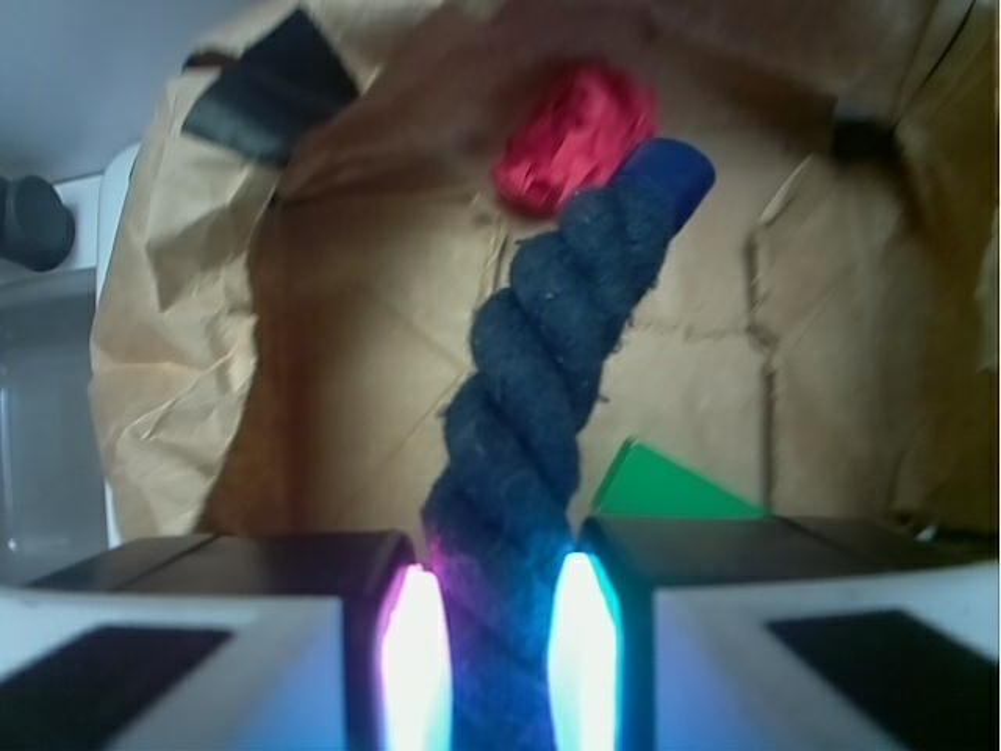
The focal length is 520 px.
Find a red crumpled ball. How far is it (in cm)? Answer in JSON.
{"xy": [571, 132], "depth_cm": 17.9}
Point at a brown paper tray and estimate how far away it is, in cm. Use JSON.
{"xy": [190, 393], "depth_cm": 10.9}
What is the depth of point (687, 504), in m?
0.19
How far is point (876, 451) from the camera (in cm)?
19.2
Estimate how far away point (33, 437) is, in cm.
30.7
